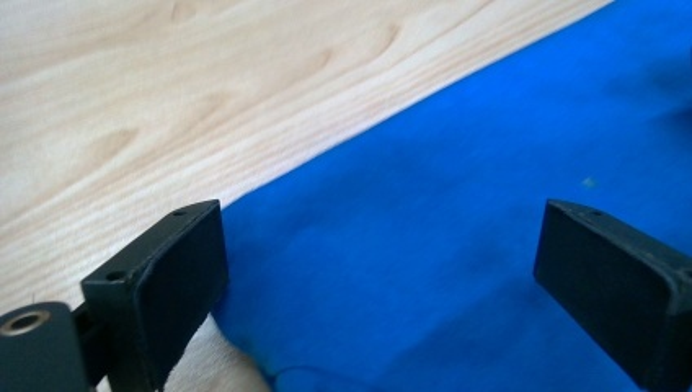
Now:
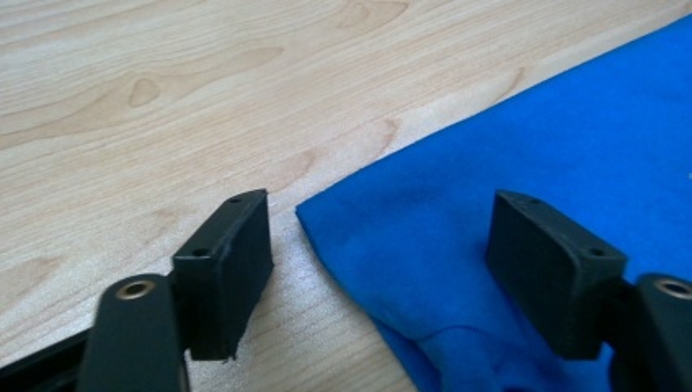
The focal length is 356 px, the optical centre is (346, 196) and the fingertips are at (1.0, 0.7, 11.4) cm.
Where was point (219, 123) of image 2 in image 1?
[249, 33]
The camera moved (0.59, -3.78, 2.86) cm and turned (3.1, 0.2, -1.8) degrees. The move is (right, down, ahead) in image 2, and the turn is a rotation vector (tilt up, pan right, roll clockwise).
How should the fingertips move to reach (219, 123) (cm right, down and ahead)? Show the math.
In image 1: (249, 33)
Lens distortion: small
Without the rotation = (249, 33) rotated by (-3.1, -0.2, 1.8) degrees = (255, 53)
Parallax in y = 53 - 123 = -70 px
Pixels from centre = 53 - 196 = -143 px
Depth = (focal length · move down - pixels from centre · move ahead) / parallax = (356 · (-3.78) - (-143) · 2.86) / (-70) = (-1345.68 - (-408.98)) / (-70) = -936.7 / (-70) = 13.4 cm
Right of the camera = (x - centre x) · depth / focal length = (219 - 346) · 13.4 / 356 = -4.8 cm
Down from the camera = (y - centre y) · depth / focal length = (123 - 196) · 13.4 / 356 = -2.7 cm
Offset = (right, down, depth) - fingertips = (-4.8, -2.7, 13.4) - (1.0, 0.7, 11.4) = (-5.8, -3.4, 2.0) cm
Is that point where the fingertips would close? no
